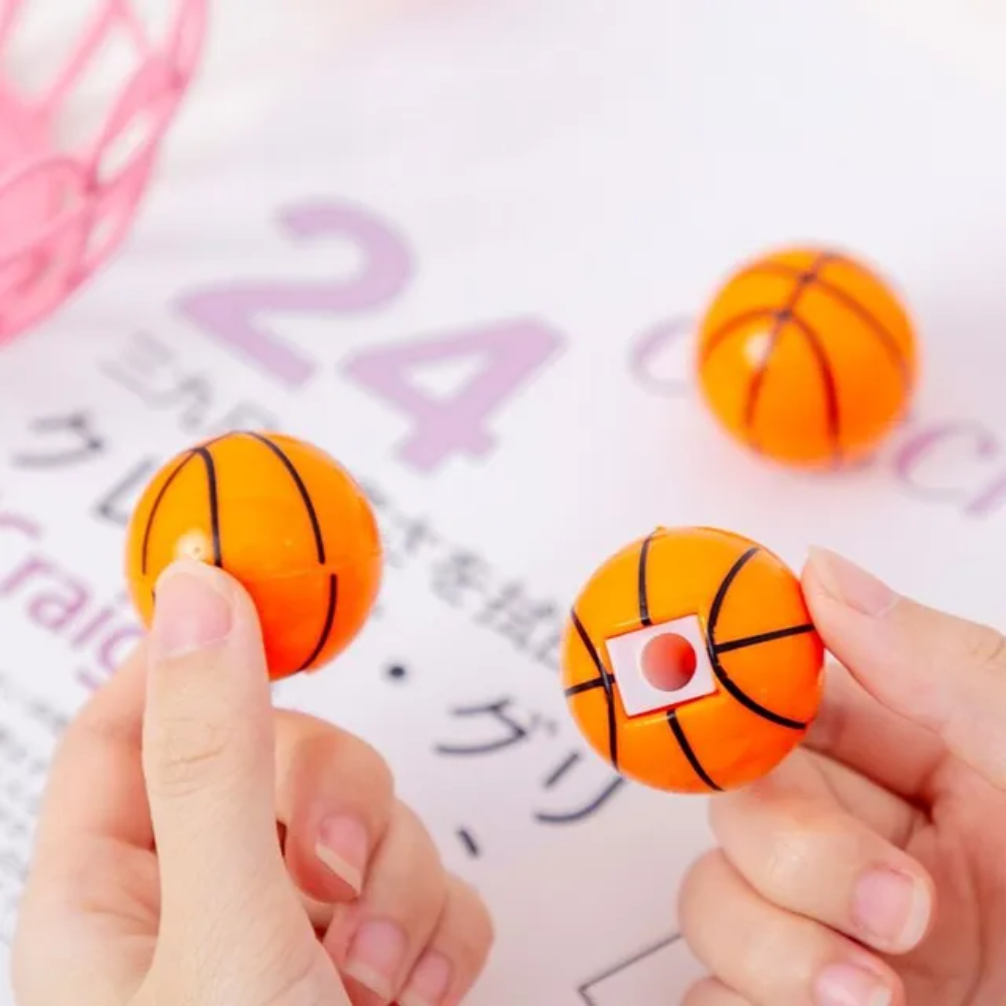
the basketball-shaped pencil sharpener @ (692, 660) real width = 4.0 centimetres
the basketball-shaped pencil sharpener @ (692, 660) depth estimate = 33.5 centimetres
